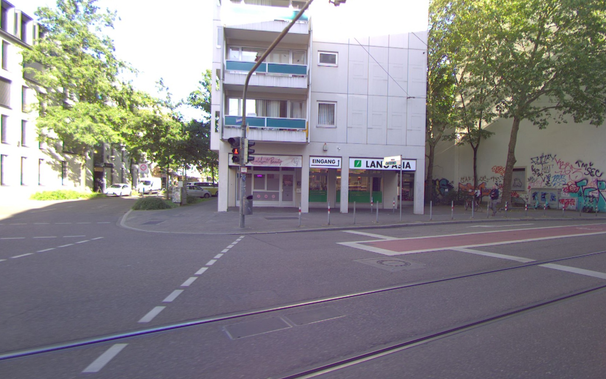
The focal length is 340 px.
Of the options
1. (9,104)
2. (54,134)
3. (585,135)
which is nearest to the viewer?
(585,135)

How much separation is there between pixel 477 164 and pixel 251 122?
24.8 metres

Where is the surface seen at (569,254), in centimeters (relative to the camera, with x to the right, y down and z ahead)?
(620, 146, 773)

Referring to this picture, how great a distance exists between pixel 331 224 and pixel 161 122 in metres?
17.4

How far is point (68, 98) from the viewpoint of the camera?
33.8 meters

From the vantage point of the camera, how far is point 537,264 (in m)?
6.65

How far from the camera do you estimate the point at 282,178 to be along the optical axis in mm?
23609

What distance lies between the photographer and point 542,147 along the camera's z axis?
27582 millimetres

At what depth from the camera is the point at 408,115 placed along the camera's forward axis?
65.4 feet

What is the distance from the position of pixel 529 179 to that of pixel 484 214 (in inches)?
522

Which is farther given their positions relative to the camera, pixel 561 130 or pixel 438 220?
pixel 561 130

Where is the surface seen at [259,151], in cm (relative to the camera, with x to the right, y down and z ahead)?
(-245, -204, 1905)

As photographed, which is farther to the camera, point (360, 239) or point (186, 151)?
point (186, 151)

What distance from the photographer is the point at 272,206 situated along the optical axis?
23226 mm

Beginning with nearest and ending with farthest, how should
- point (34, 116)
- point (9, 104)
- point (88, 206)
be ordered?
1. point (88, 206)
2. point (9, 104)
3. point (34, 116)

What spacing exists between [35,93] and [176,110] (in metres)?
18.1

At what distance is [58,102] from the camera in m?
37.0

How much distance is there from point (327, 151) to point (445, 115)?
17.5m

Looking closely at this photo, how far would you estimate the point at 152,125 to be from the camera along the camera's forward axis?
2648 cm

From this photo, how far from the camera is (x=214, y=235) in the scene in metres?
10.6

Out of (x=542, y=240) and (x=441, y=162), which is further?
(x=441, y=162)

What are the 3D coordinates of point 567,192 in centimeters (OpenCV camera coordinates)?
(2074, 22, 2597)

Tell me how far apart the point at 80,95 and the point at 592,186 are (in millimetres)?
45727
